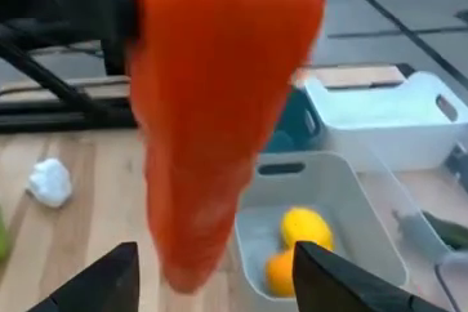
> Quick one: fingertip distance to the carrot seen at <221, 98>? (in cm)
4.5
